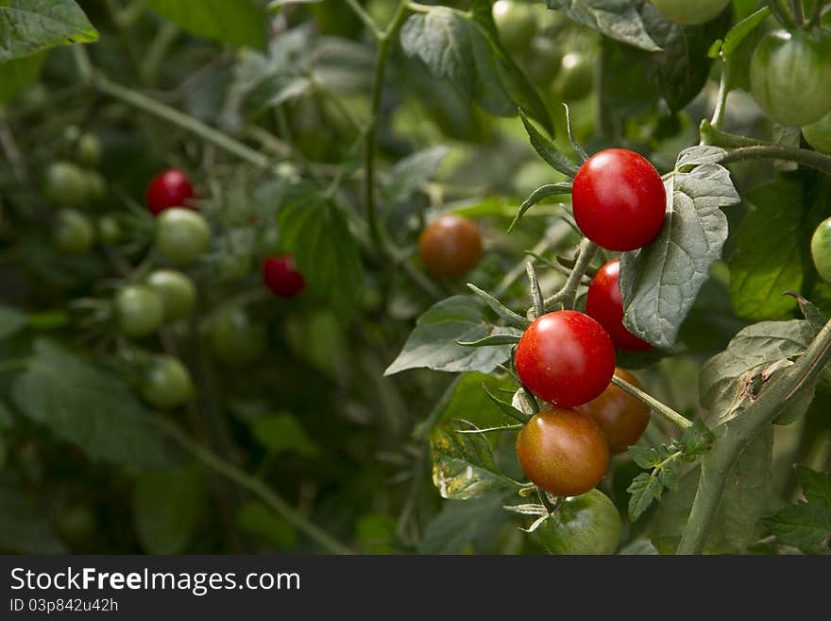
Operator: how far the green leaf at (678, 249) from the green tomato at (583, 526)
Robot: 7.9 centimeters
Operator: Teleop here, how wide is the cherry tomato at (619, 199) so I can set the jaws?
Robot: 2.7 centimeters
Operator: Need the green leaf at (678, 249)'s length.
Robot: 5.3 centimeters
Operator: distance from camera to the green leaf at (678, 249)?
Robot: 41.4 centimeters
